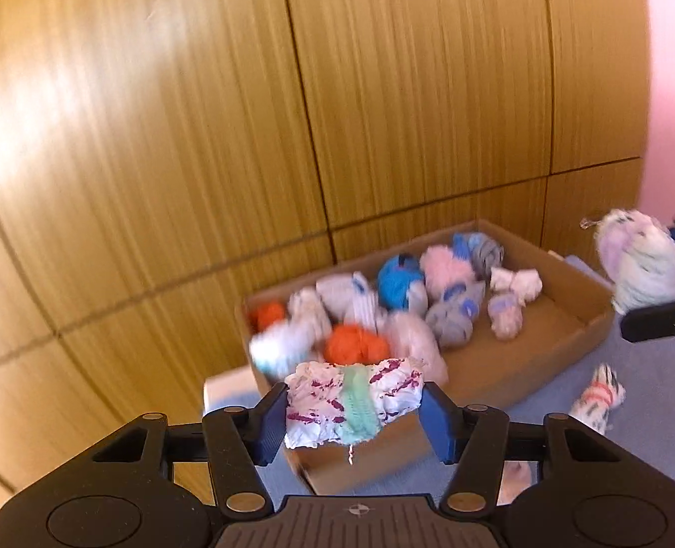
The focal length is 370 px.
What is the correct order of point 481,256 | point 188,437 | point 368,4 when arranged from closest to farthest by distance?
1. point 188,437
2. point 368,4
3. point 481,256

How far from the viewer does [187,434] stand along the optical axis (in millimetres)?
85

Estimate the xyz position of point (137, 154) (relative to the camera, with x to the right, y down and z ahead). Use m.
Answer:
(-0.181, -0.110, 0.289)

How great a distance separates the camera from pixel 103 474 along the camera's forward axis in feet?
0.19

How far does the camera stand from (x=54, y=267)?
301 mm

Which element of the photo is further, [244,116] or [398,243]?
[398,243]

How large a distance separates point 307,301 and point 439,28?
31.5cm

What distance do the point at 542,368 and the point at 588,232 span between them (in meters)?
0.43

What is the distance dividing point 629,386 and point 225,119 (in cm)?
43.1

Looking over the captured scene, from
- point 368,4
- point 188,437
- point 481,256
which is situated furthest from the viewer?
point 481,256

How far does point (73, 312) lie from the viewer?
0.33 metres

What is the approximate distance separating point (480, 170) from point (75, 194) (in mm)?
439

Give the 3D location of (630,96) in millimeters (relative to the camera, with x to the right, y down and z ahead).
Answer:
(478, -312, 419)

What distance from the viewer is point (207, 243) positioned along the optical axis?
0.35m

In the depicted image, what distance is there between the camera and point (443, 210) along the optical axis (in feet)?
1.40

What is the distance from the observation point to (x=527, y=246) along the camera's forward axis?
1.217ft

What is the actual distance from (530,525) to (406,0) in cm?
39.4

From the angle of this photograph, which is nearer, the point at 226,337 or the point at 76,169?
the point at 76,169

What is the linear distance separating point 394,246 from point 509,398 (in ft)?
0.74

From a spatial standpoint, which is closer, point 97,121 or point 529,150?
point 97,121

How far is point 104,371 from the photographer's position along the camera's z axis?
1.224 ft

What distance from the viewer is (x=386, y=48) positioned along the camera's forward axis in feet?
1.02

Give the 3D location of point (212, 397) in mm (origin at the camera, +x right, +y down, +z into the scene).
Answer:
(-121, 117, 330)
